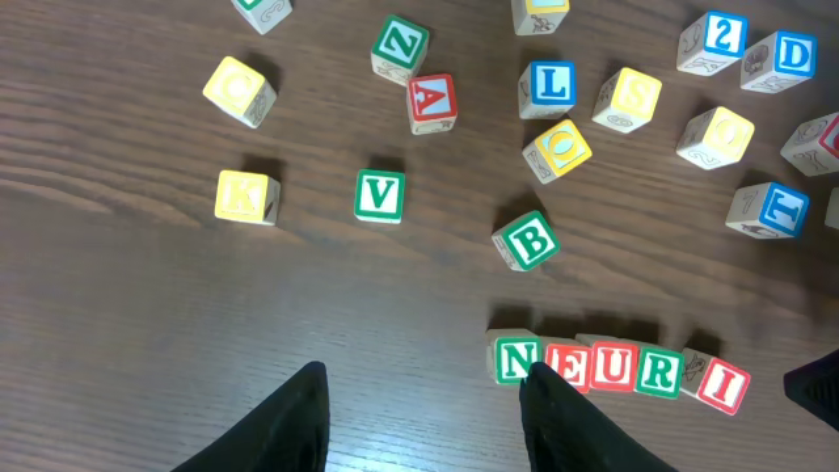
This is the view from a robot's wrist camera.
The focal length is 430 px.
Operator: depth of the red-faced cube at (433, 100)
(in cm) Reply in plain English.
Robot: About 27.5 cm from the camera.
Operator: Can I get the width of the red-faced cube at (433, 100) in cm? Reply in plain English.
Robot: I'd say 3.1 cm.
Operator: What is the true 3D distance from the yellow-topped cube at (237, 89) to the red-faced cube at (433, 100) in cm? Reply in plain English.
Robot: Somewhere around 12.4 cm.
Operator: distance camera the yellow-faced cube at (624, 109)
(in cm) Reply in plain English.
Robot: That's 28.4 cm.
